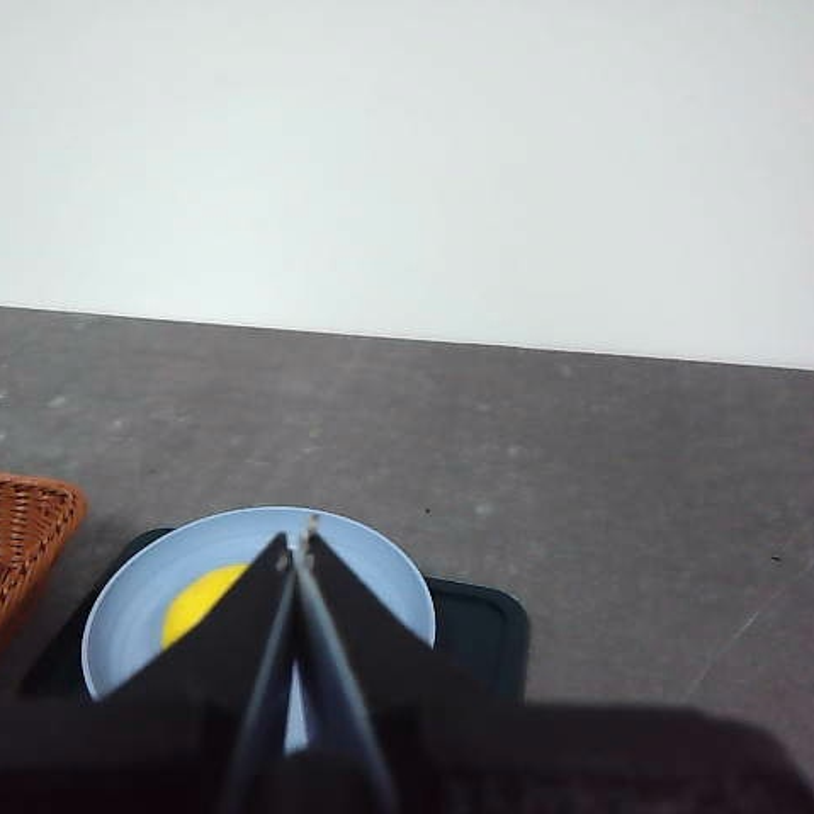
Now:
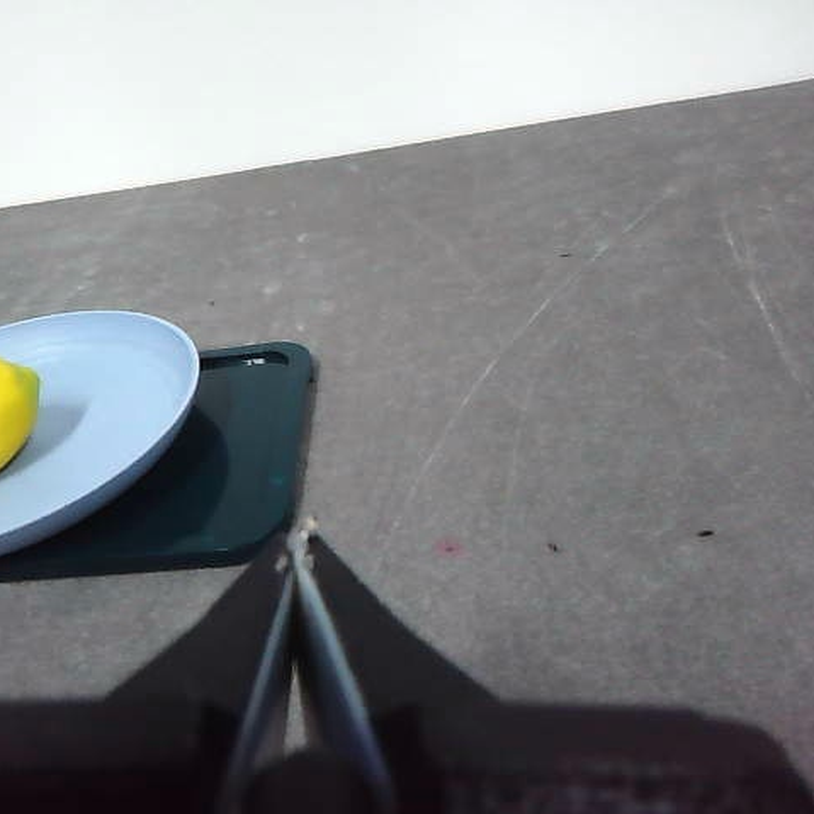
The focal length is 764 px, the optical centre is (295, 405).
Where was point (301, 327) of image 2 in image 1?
[514, 569]
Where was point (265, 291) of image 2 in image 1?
[479, 511]
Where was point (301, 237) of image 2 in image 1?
[513, 449]
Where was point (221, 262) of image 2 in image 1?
[436, 459]
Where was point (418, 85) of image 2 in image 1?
[645, 308]
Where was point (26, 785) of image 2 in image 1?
on the gripper
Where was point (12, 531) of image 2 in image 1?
hidden
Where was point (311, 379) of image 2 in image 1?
[526, 645]
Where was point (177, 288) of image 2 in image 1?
[395, 479]
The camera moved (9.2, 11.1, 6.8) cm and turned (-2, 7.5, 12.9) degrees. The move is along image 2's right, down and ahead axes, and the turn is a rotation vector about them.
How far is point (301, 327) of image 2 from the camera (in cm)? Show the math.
Match in image 1: (514, 569)
Lens distortion: small
With the camera's turn undone = (514, 569) rotated by (2, -7.5, -12.9) degrees = (436, 497)
Disparity in y = 497 − 327 = 170 px
Pixels from centre = 497 − 405 = 92 px
Depth = (focal length × move down − pixels from centre × move ahead) ÷ disparity = (764 × 11.1 − 92 × 6.8) ÷ 170 = (8480.4 − 625.6) ÷ 170 = 7854.8 ÷ 170 = 46.2 cm
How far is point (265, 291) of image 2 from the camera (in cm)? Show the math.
Match in image 1: (479, 511)
Lens distortion: small
With the camera's turn undone = (479, 511) rotated by (2, -7.5, -12.9) degrees = (392, 450)
Disparity in y = 450 − 291 = 159 px
Pixels from centre = 450 − 405 = 45 px
Depth = (focal length × move down − pixels from centre × move ahead) ÷ disparity = (764 × 11.1 − 45 × 6.8) ÷ 159 = (8480.4 − 306) ÷ 159 = 8174.4 ÷ 159 = 51.4 cm
